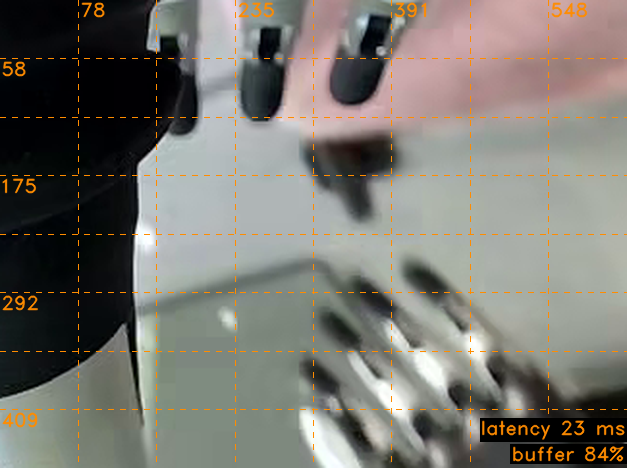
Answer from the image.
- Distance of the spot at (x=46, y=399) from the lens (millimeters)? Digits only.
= 74
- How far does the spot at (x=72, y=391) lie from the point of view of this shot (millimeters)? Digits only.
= 76
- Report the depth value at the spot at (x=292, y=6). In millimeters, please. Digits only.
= 152
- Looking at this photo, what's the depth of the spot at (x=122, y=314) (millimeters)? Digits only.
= 79
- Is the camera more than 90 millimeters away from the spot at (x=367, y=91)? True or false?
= true
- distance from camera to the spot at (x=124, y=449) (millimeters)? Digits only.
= 91
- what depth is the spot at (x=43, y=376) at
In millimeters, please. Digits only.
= 71
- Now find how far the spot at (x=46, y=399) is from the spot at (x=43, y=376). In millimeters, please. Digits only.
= 4
